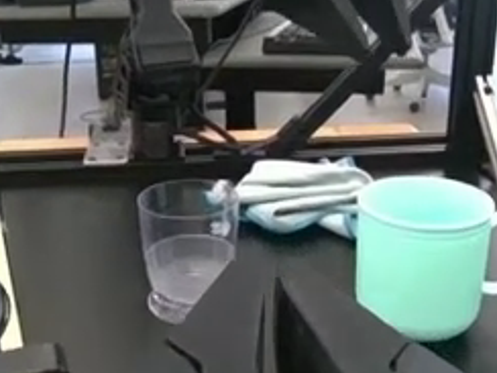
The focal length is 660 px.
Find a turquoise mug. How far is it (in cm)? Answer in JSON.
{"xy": [408, 286], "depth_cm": 42.7}
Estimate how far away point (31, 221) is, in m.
0.642
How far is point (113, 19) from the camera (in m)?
1.142
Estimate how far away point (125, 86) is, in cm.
74.8
